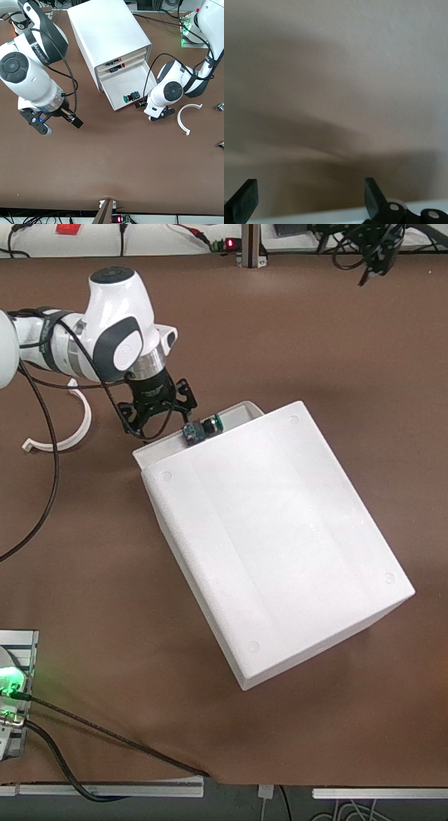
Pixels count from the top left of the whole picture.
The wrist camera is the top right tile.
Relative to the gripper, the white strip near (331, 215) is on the right.
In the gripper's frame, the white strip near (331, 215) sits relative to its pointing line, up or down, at 6.3cm down.
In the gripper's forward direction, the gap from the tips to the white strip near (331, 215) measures 4.4cm.
